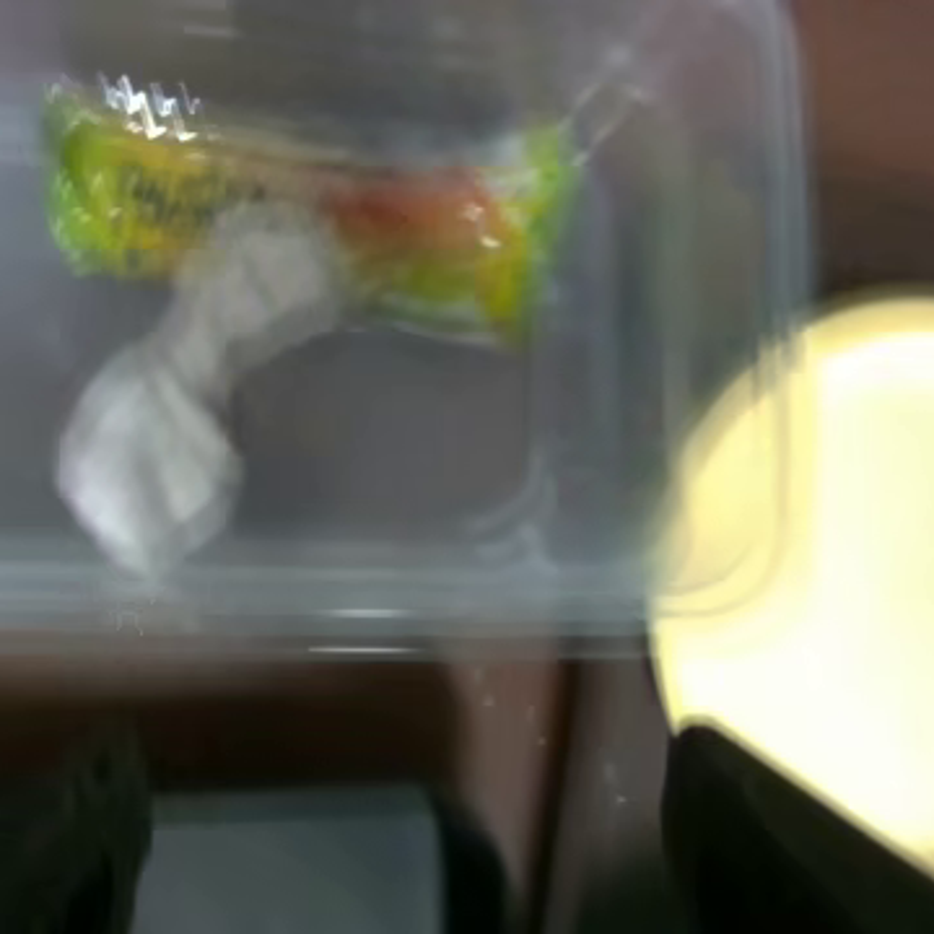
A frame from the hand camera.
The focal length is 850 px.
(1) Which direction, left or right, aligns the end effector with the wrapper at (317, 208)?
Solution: left
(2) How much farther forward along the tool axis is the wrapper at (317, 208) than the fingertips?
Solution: roughly 0.171 meters
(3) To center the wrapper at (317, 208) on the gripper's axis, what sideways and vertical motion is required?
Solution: left 0.022 meters, up 0.034 meters
